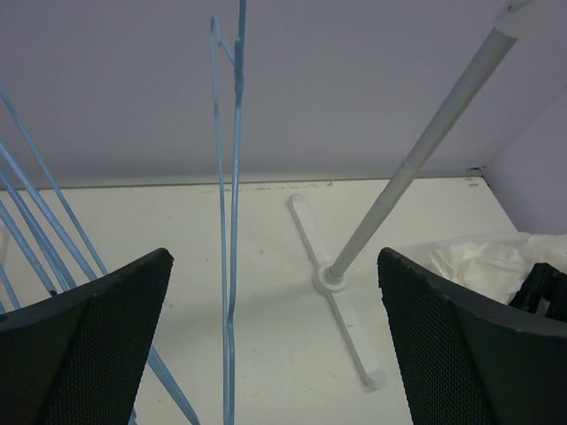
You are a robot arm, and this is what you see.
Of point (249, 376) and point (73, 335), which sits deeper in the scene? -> Point (249, 376).
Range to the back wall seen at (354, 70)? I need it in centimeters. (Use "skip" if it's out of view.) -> Approximately 58.4 cm.
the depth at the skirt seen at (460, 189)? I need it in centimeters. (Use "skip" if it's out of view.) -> skip
